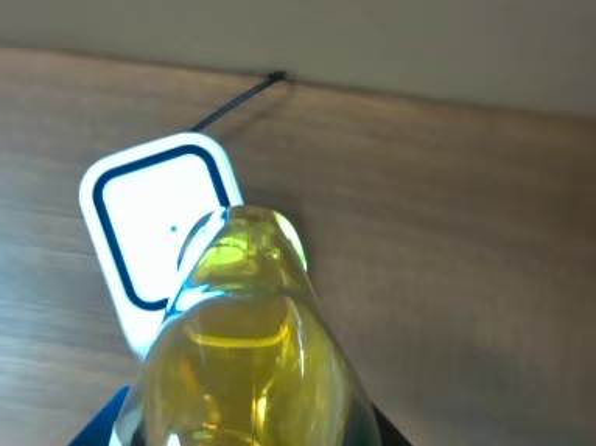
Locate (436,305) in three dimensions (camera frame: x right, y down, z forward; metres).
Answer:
(0.096, 0.058, 0.364)

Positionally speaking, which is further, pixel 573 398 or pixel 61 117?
pixel 61 117

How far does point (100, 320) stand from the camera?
1.111 feet

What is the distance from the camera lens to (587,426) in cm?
34.7

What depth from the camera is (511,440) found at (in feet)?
1.114

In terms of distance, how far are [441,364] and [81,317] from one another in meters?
0.249

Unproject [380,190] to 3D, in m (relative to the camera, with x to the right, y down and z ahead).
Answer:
(0.061, -0.025, 0.390)

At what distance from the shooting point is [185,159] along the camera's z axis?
0.291 metres

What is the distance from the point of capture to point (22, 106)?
1.270 ft

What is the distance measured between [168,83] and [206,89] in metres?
0.032

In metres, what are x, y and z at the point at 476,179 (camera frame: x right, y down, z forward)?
(0.135, -0.033, 0.400)

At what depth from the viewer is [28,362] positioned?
0.324 metres

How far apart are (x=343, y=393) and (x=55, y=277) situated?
31.7 centimetres

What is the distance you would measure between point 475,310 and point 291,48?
0.232 m

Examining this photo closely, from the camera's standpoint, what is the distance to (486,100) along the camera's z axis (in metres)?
0.419

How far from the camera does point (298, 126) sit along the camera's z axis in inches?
15.81

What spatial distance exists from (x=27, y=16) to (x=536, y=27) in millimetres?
367

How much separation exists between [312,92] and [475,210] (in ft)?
0.511

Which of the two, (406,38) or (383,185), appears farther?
(383,185)

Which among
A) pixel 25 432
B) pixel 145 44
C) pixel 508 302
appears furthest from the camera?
pixel 145 44

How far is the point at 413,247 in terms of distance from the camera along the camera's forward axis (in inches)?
14.84

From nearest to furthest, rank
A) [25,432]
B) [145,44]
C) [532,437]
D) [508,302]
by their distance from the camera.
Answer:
[25,432] → [532,437] → [508,302] → [145,44]
